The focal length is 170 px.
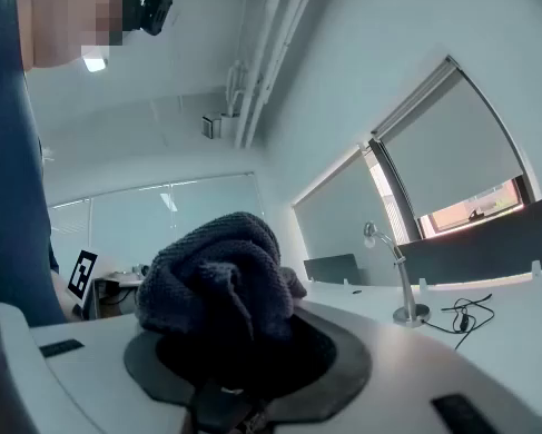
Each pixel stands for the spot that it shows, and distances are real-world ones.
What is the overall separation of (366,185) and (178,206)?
2042mm

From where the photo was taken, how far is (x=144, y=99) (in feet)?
5.990

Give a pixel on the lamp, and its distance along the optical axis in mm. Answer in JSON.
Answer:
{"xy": [403, 278], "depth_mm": 549}

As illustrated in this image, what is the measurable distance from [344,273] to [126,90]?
11.572ft

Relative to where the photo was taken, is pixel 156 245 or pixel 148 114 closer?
pixel 156 245

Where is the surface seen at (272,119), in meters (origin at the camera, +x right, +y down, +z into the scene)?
(0.035, -1.349, 2.141)

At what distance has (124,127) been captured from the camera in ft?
6.208

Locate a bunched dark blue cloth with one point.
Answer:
[220,280]

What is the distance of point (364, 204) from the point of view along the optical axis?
125.0 cm

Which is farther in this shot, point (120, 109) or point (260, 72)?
point (120, 109)

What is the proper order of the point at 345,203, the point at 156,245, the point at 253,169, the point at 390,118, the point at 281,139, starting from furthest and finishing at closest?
the point at 253,169 > the point at 281,139 > the point at 156,245 > the point at 345,203 > the point at 390,118

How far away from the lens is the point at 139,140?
1.952m

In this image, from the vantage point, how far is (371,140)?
1163 mm

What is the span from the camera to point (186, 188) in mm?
2025

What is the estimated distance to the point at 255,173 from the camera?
2374 mm

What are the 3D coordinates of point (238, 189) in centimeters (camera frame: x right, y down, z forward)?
(-43.7, -37.4, 223.8)

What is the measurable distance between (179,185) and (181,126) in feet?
3.388

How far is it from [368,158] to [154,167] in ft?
8.227

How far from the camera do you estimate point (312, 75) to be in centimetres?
125.7
